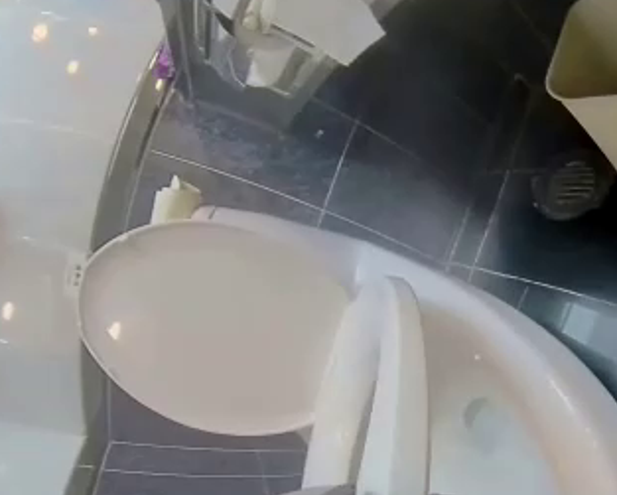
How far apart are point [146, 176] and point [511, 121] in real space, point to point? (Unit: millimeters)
959 mm
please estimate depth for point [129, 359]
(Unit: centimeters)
47.3 cm
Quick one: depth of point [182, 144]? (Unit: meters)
0.655 m
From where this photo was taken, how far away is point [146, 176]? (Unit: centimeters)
64.3 cm
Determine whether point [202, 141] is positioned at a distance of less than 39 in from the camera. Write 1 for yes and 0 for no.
1
